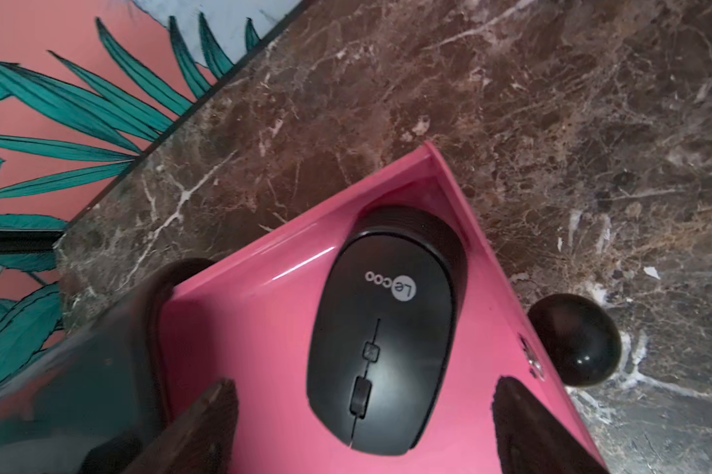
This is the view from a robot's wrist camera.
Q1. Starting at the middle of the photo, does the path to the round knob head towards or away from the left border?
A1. away from

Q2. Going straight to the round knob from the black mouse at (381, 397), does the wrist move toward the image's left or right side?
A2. right

